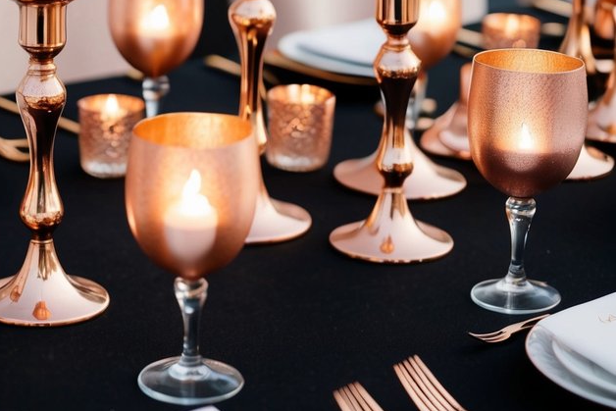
How long is the rose gold goblet near (191, 230) (millimeters)? -> It comes to about 149 mm.
In this image, is the rose gold goblet near (191, 230) narrower than 130 mm? True or false? -> True.
i need the depth for the rose gold candlestick holder near (41, 189)
Answer in millimeters. -> Its depth is about 1295 mm.
